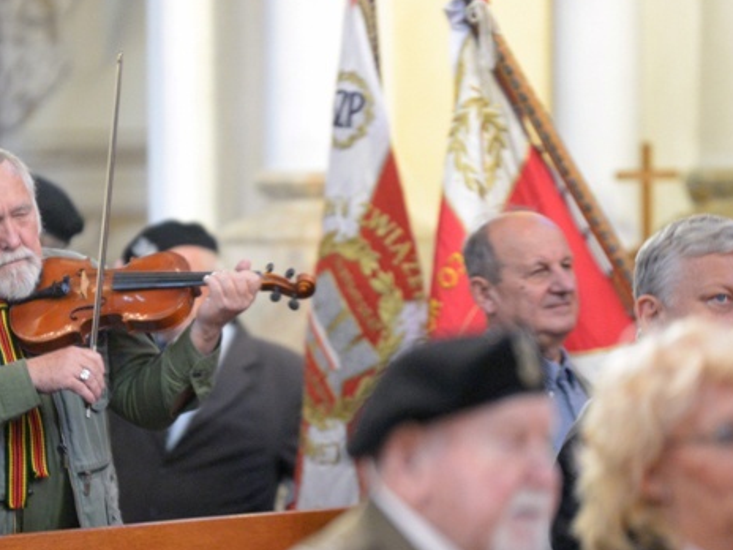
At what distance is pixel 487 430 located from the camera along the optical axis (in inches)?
171

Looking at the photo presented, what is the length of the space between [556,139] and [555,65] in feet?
14.5

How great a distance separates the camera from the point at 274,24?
1452 centimetres

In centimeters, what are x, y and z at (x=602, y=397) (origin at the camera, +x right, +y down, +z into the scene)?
(30, 16, 503)

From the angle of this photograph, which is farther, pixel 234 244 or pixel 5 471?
pixel 234 244

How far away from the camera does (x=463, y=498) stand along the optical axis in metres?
4.30

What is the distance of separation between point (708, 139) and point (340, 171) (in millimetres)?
4393

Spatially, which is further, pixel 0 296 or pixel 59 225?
pixel 59 225

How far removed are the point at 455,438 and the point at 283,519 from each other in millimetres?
3821

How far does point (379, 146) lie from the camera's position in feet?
38.1

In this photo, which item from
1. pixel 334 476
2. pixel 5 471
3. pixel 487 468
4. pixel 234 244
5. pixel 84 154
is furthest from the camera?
pixel 84 154

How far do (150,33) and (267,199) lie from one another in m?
1.52

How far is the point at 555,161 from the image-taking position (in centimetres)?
1115

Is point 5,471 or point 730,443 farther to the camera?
point 5,471

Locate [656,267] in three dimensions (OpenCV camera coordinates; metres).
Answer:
(0.57, -0.01, 7.64)

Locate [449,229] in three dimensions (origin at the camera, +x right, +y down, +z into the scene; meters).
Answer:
(0.24, -0.13, 11.36)

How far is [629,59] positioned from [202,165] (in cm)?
177

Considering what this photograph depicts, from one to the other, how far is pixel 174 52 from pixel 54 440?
761 cm

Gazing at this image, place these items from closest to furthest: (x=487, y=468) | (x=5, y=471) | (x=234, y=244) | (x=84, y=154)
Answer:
1. (x=487, y=468)
2. (x=5, y=471)
3. (x=234, y=244)
4. (x=84, y=154)

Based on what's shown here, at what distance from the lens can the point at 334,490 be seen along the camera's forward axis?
36.0ft

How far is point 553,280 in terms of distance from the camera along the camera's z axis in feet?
29.7

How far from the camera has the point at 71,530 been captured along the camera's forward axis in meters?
7.50

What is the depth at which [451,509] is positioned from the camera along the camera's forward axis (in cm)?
432
